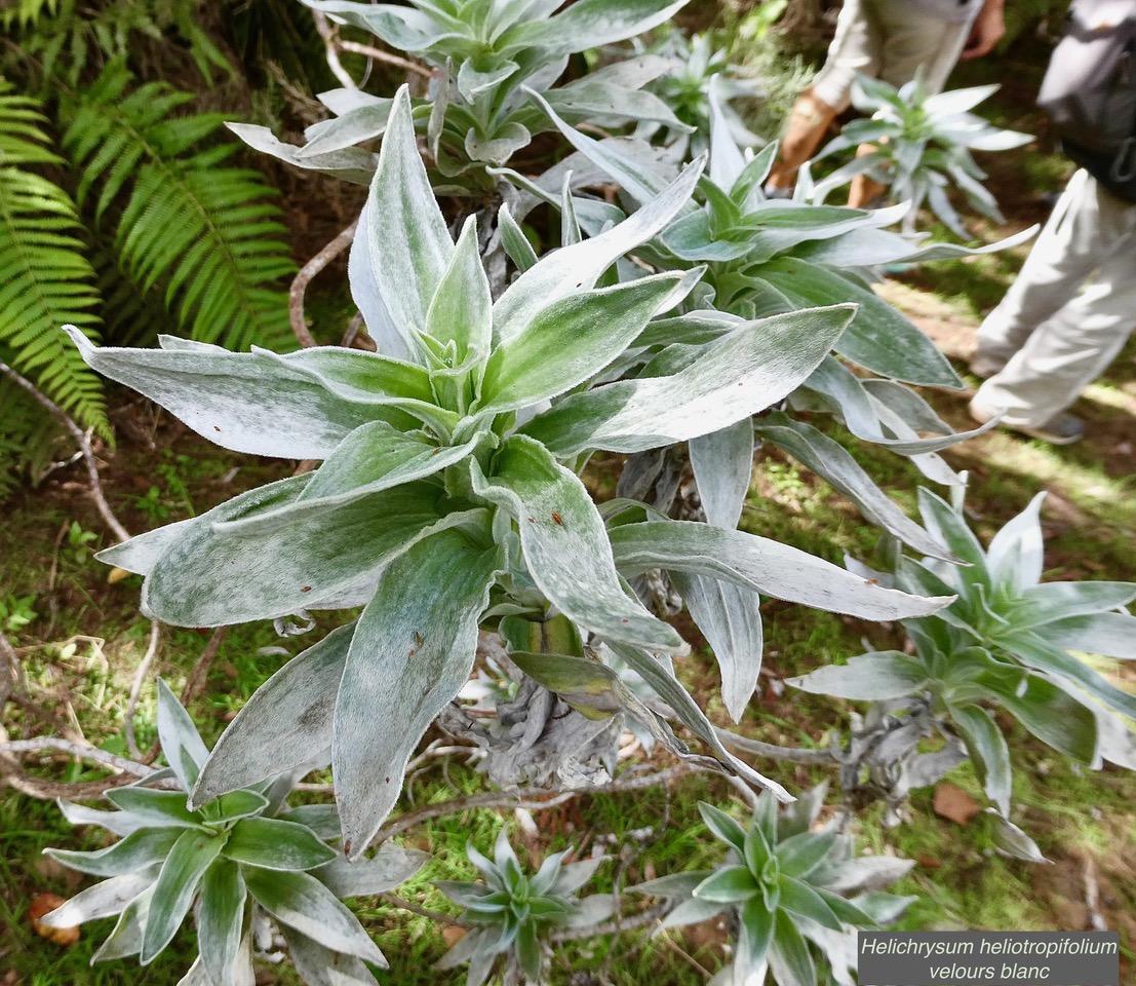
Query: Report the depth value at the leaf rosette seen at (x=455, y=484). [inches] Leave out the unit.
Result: 10.5
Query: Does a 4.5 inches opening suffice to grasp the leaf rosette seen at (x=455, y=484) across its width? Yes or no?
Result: no
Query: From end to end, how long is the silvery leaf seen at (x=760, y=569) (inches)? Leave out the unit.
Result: 4.0
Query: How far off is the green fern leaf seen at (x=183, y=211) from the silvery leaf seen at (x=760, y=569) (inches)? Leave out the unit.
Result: 22.3
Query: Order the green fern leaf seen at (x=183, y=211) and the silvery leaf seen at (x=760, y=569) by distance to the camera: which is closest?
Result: silvery leaf
